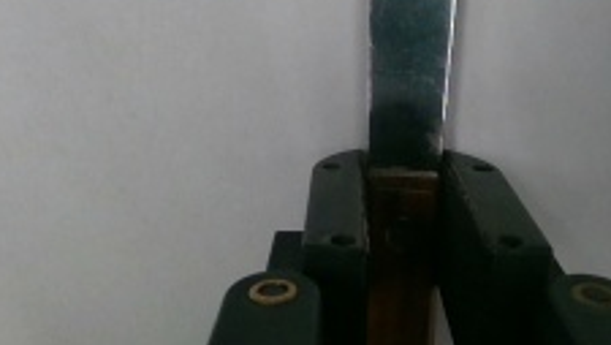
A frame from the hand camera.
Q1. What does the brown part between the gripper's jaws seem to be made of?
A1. It looks like it is made of wood.

Q2. So which is further, point column 327, row 85 or point column 329, row 205?
A2. point column 327, row 85

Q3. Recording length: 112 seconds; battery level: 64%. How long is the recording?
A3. The recording is 112 seconds long.

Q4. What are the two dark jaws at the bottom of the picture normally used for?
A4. They are normally used for gripping and holding objects.

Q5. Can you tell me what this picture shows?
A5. A dark gripper holds a flat, shiny metal object with a brown handle in front of a plain light grey surface.

Q6. What depth does the camera see the knife at column 416, row 33 at (centimeters)? No need to be exact. Just the number.
A6. 8

